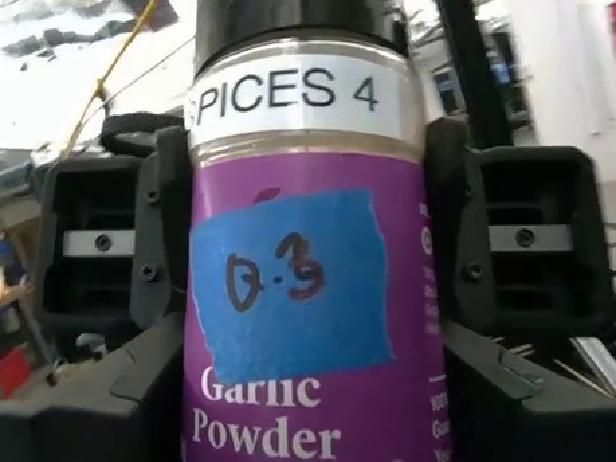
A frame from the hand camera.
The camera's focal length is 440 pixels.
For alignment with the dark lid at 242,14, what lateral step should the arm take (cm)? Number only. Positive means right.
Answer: -1.3
